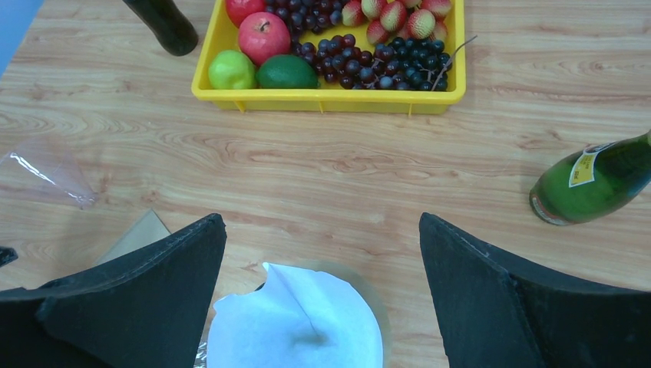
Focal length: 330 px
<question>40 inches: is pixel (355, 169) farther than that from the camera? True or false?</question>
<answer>False</answer>
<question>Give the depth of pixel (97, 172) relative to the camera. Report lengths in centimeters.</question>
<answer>Approximately 52.4 centimeters</answer>
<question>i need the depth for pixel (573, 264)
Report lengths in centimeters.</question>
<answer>Approximately 37.5 centimeters</answer>
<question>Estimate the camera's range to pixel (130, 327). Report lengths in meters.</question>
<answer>Approximately 0.078 meters</answer>
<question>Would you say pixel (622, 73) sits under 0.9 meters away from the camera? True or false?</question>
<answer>True</answer>
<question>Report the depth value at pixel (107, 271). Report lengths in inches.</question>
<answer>Approximately 3.3 inches</answer>
